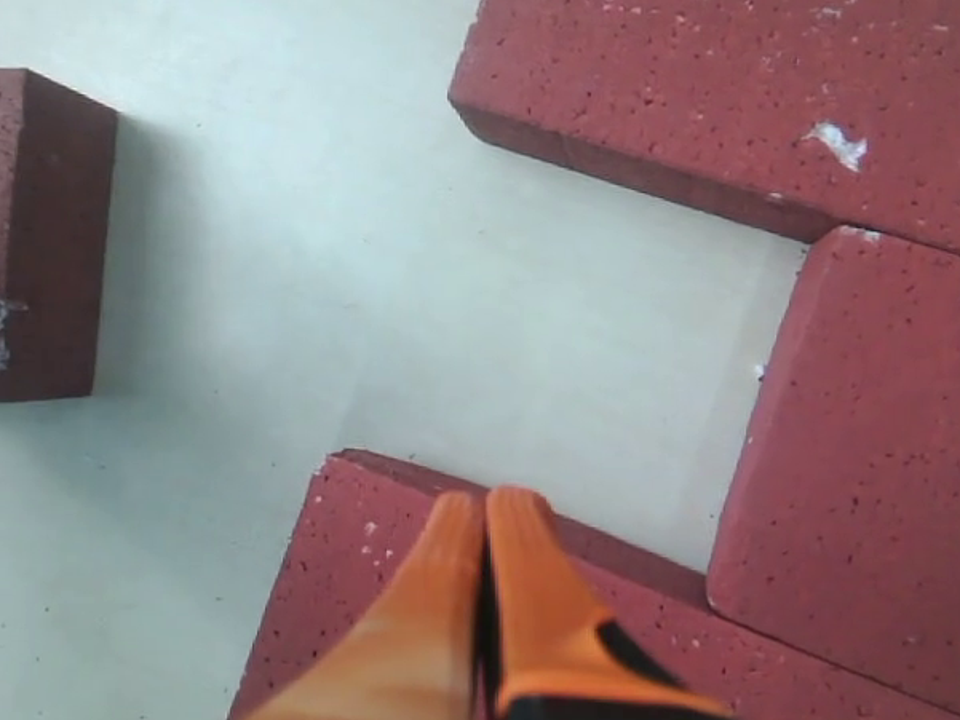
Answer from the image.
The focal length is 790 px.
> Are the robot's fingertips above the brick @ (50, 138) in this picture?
No.
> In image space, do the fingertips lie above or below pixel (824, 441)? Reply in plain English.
The fingertips appear below pixel (824, 441) in the image.
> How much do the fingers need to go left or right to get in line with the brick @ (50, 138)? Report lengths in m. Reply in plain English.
For the fingers to line up with the brick @ (50, 138), the hand should shift 0.159 m to the left.
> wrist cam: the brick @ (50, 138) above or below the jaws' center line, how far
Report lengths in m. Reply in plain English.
In the end effector frame, the vertical misalignment between the approach axis and the brick @ (50, 138) is 0.040 m up.
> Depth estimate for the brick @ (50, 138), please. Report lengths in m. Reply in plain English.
From the viewpoint of this photo, the brick @ (50, 138) is 0.290 m away.
